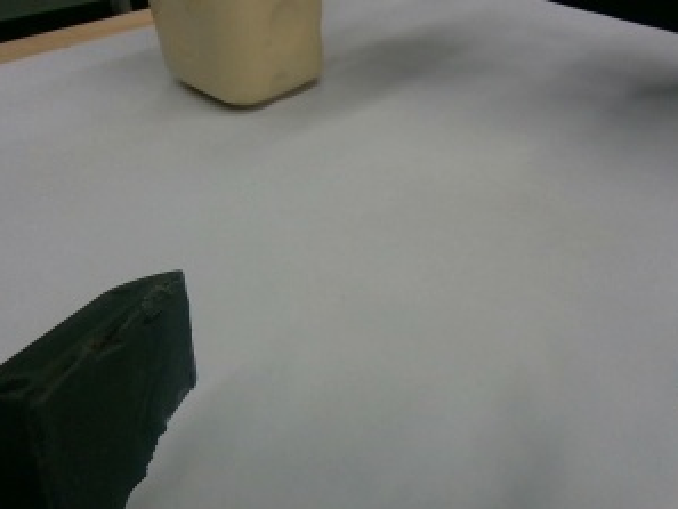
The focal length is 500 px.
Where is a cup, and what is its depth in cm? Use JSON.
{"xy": [238, 46], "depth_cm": 27.9}
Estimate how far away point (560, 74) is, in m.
0.38
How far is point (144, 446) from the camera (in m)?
0.07
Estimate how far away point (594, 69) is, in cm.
39.5
